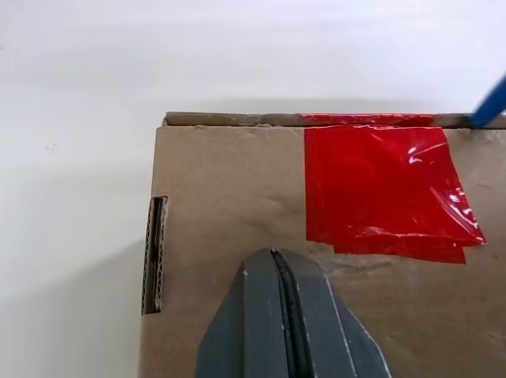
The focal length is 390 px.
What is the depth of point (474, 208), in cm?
11.4
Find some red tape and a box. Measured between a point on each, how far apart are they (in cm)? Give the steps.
Red tape: at (384, 191), depth ≈ 11.4 cm
Box: at (468, 334), depth ≈ 9.5 cm
Gap in the image plane ≈ 4.0 cm
Depth gap = 11.4 - 9.5 = 1.9 cm
Total distance = √(gap in the image plane² + depth gap²) = √(4.0² + 1.9²) = 4.4 cm
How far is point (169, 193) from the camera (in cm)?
10.9
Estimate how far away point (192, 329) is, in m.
0.092
